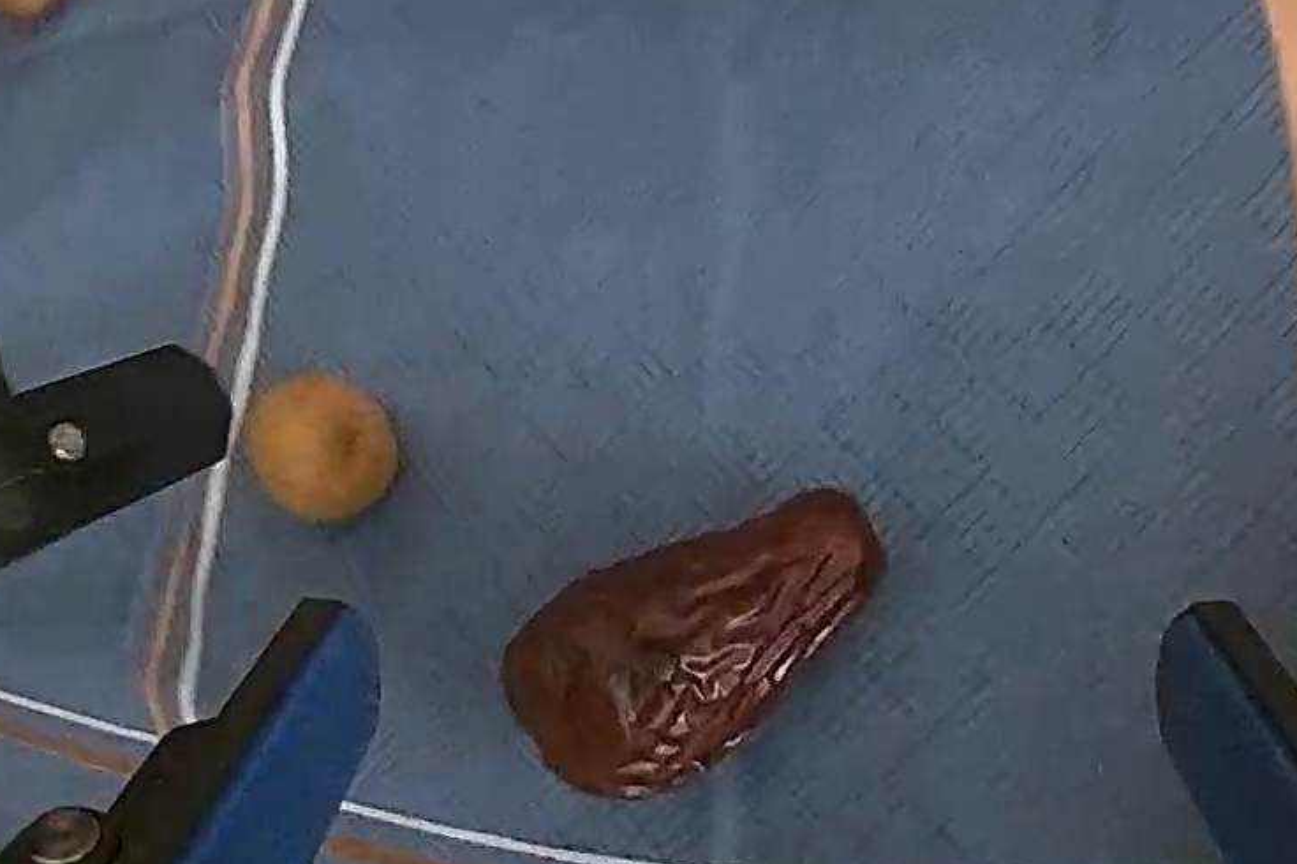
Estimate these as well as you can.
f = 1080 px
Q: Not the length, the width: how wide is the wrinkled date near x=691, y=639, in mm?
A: 27 millimetres
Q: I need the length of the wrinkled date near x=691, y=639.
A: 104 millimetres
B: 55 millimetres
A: B
